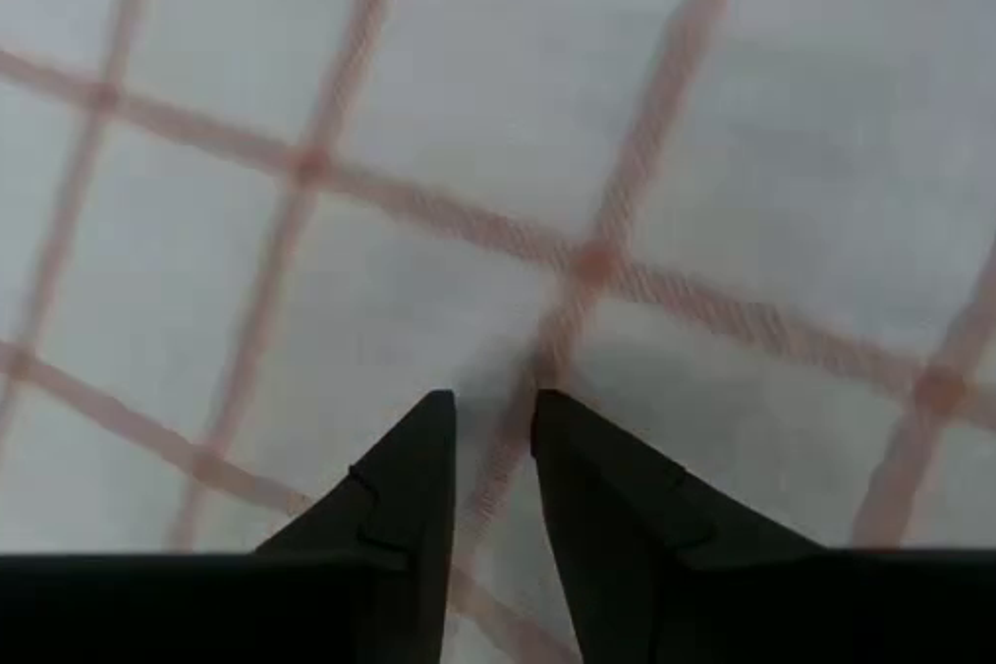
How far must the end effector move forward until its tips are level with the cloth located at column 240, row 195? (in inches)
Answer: 1.4in
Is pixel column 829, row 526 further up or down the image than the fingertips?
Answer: down
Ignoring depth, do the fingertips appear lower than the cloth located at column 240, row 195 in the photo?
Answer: yes
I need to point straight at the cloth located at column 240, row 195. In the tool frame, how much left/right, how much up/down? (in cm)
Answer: 5.2cm to the left, then 3.2cm up
